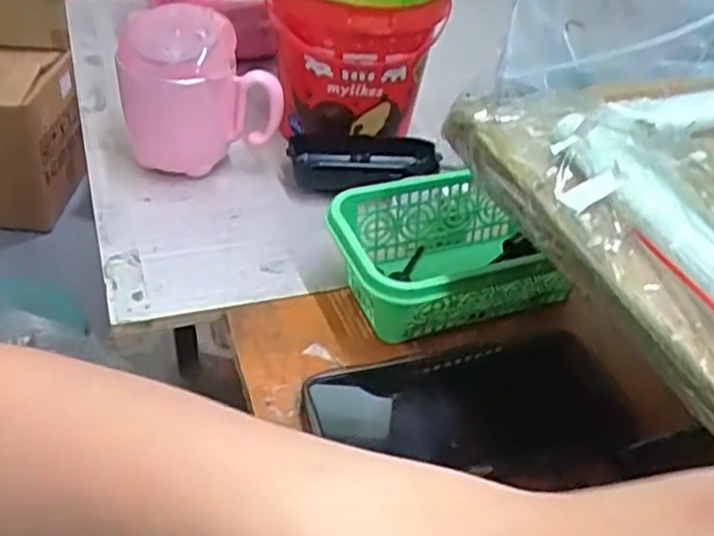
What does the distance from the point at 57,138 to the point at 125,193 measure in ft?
3.16

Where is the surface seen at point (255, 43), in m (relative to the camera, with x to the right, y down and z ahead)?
(-0.093, -0.205, 0.651)

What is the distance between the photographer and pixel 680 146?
1.067 ft

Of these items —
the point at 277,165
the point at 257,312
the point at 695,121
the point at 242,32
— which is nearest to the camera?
the point at 695,121

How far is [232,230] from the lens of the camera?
48.1 cm

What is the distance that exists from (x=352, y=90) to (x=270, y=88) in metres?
0.06

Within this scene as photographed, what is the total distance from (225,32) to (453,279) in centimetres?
22.8

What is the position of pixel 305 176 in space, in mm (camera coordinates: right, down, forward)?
(-38, -68, 531)

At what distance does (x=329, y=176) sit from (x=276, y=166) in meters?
0.04

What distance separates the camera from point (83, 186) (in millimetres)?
1471

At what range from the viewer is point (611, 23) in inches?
25.19

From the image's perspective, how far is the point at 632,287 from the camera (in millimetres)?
268

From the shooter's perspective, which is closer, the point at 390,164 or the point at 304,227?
the point at 304,227

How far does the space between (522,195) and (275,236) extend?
209mm

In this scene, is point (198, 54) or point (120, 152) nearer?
point (198, 54)

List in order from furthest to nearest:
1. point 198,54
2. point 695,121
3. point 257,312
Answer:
point 198,54 > point 257,312 > point 695,121

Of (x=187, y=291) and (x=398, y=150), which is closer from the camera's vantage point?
(x=187, y=291)

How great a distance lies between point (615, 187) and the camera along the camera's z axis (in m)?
0.30

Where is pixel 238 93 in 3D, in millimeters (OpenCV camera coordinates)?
(-80, -118, 484)

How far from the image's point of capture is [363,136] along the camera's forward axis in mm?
538

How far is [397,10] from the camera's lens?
477 mm

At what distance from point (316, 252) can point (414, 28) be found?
0.17m

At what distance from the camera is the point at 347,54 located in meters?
0.49
